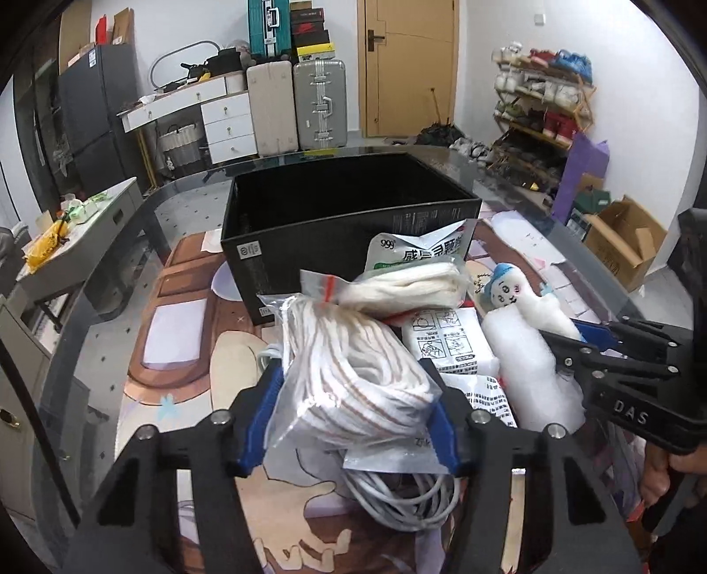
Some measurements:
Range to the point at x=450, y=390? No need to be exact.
Roughly 0.09 meters.
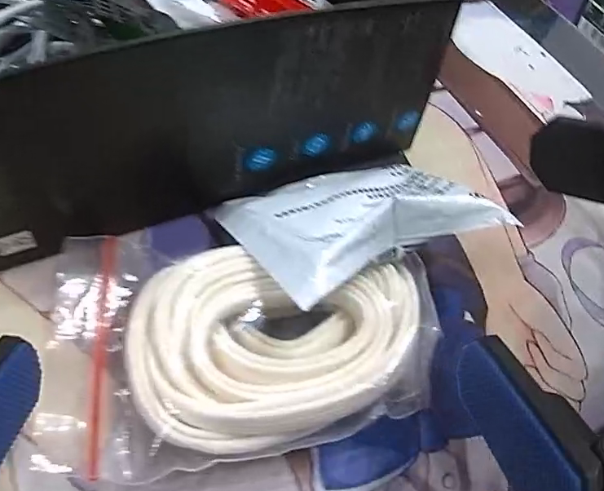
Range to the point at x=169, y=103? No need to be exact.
Roughly 0.13 meters.
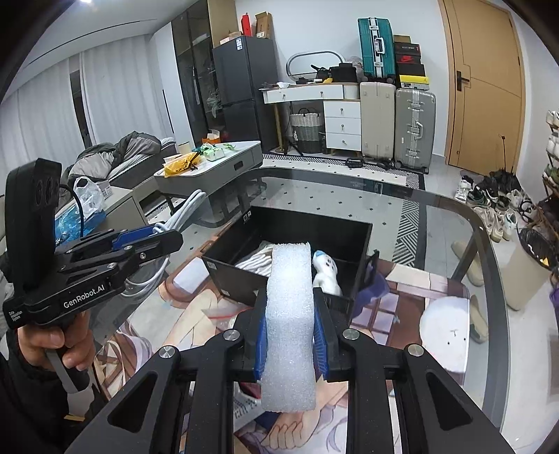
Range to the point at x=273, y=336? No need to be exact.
Roughly 0.10 meters.
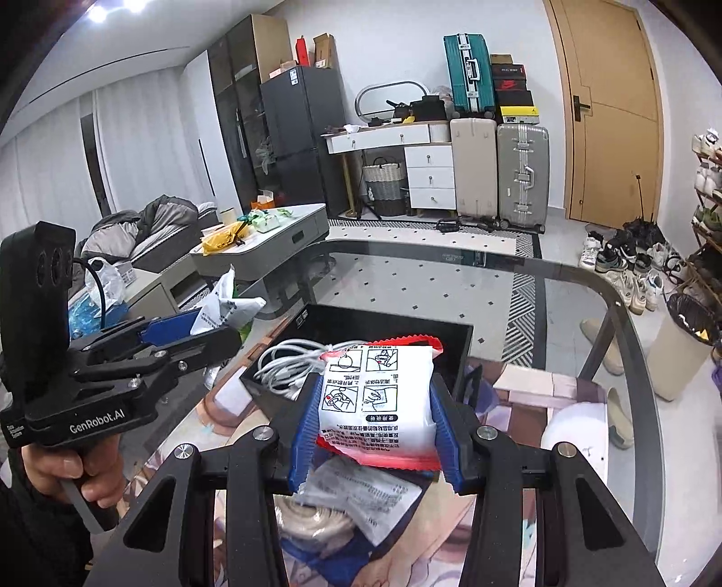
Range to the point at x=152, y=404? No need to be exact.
Roughly 0.09 meters.
